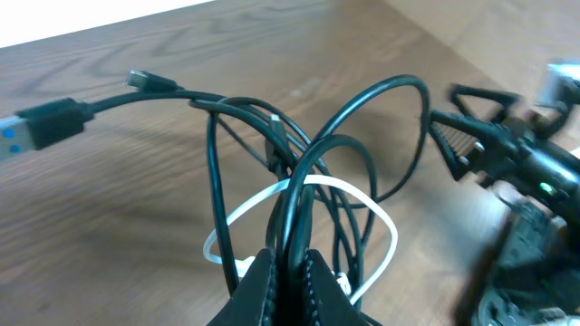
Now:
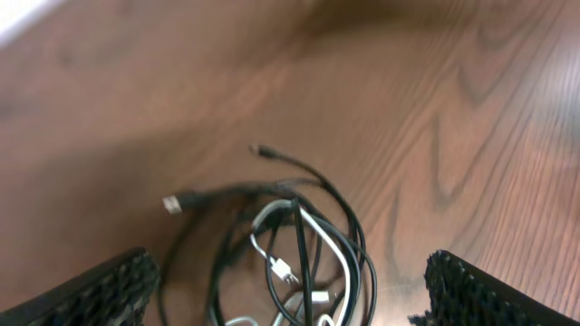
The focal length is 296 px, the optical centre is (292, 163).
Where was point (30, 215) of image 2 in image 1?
[14, 175]
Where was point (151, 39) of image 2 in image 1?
[169, 78]
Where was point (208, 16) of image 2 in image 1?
[219, 78]
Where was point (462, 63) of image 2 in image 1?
[388, 174]
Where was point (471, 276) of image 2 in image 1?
on the gripper
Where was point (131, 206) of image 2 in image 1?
[103, 195]
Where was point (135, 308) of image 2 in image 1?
on the gripper
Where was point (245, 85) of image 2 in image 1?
[227, 136]
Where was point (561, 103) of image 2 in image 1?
[446, 224]
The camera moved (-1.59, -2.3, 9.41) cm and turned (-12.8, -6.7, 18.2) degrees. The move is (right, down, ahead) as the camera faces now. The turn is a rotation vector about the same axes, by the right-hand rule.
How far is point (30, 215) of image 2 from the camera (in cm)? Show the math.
Same point in image 1: (14, 175)
Lens distortion: small
Without the rotation = (14, 175) rotated by (12.8, 6.7, -18.2) degrees = (81, 184)
Disparity in x = 81 - 30 = 51 px
Pixels from centre = 81 - 292 = -211 px
Depth = (focal length * move right - pixels from centre * move ahead) / disparity = (296 * (-1.59) - (-211) * 9.41) / 51 = (-470.64 - (-1985.51)) / 51 = 1514.87 / 51 = 29.7 cm
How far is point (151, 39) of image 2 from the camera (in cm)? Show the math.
Same point in image 1: (169, 78)
Lens distortion: small
Without the rotation = (169, 78) rotated by (12.8, 6.7, -18.2) degrees = (169, 48)
Disparity in x = 169 - 151 = 18 px
Pixels from centre = 169 - 292 = -123 px
Depth = (focal length * move right - pixels from centre * move ahead) / disparity = (296 * (-1.59) - (-123) * 9.41) / 18 = (-470.64 - (-1157.43)) / 18 = 686.79 / 18 = 38.2 cm
